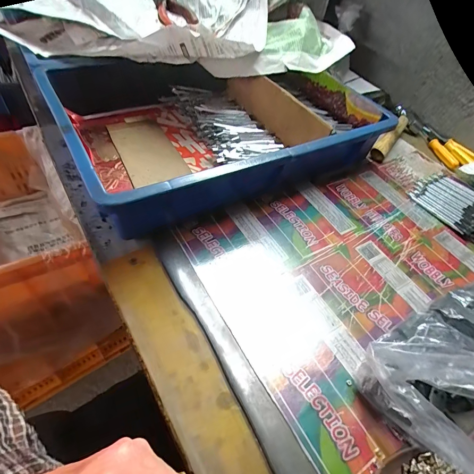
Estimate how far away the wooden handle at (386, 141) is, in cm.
53.8
